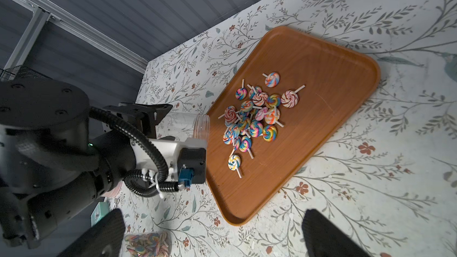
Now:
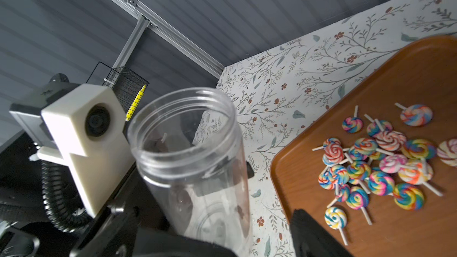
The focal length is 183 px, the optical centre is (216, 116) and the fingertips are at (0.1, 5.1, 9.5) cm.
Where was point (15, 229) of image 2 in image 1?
out of view
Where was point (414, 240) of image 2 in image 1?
[273, 159]
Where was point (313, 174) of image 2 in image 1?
[220, 136]
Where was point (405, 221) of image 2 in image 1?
[269, 149]
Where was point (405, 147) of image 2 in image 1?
[267, 101]
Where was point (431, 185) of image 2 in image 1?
[279, 122]
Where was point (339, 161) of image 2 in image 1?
[234, 121]
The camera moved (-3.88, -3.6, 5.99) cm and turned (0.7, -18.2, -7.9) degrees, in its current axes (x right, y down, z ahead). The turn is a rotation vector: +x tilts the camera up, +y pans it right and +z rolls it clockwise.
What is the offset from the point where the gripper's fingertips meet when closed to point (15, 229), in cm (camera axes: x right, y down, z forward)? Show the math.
In image 1: out of view, so can't triangulate
Depth ~ 14.3 cm
Right of the camera ~ -15.7 cm
Down from the camera ~ 8.3 cm
Offset = (right, down, depth) - fingertips = (-15.7, 8.3, 14.3) - (0.1, 5.1, 9.5) = (-15.8, 3.2, 4.8) cm
Between the fingers? no
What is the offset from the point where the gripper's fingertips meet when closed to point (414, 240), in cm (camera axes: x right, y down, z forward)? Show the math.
In image 1: (273, 159)
Lens distortion: small
Without the rotation = (273, 159) rotated by (-0.7, 18.2, 7.9) degrees = (338, 182)
Parallax in x = 338 - 414 = -76 px
Pixels from centre = 338 - 216 = 122 px
Depth = (focal length * move right - pixels from centre * move ahead) / parallax = (183 * (-3.88) - 122 * 5.99) / (-76) = (-710.04 - 730.78) / (-76) = -1440.82 / (-76) = 19.0 cm
Right of the camera ~ 20.7 cm
Down from the camera ~ 12.1 cm
Offset = (right, down, depth) - fingertips = (20.7, 12.1, 19.0) - (0.1, 5.1, 9.5) = (20.6, 7.0, 9.5) cm
Between the fingers? no
